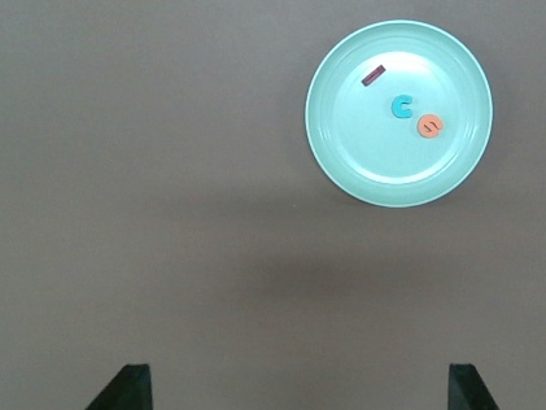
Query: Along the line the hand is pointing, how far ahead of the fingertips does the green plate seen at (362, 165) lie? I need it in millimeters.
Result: 401 mm forward.
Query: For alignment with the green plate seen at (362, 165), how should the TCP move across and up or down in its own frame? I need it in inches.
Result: It's 1.6 in right and 1.9 in up.
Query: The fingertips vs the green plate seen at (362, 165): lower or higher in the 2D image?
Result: The fingertips are lower in the 2D image.
